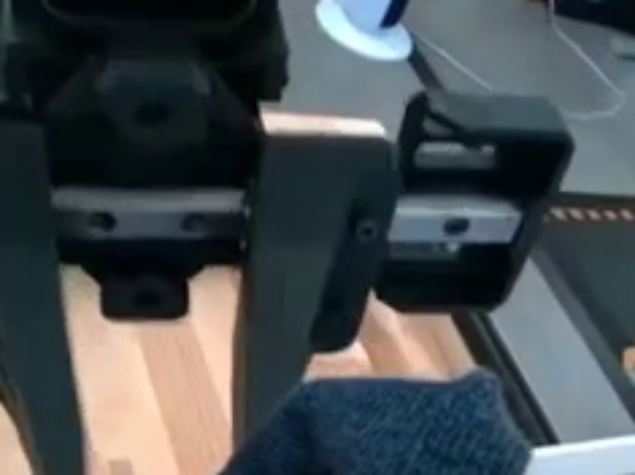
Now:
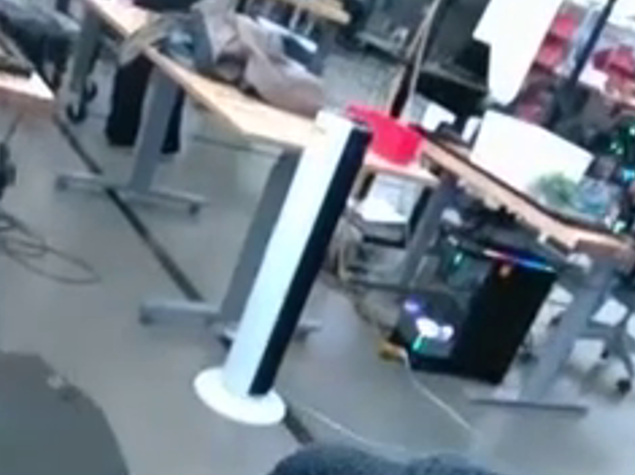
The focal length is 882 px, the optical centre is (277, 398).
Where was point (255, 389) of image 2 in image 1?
[383, 24]
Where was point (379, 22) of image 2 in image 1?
out of view
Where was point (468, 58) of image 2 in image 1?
out of view
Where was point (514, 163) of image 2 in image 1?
out of view
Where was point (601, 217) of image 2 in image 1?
out of view
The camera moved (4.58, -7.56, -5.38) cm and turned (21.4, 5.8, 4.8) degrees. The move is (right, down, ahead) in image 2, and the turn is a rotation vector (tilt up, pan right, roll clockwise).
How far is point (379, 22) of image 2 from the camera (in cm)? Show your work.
In image 1: out of view, so can't triangulate
Depth ≈ 454.9 cm
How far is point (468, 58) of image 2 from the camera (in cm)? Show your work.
In image 1: out of view, so can't triangulate
Depth ≈ 380.6 cm
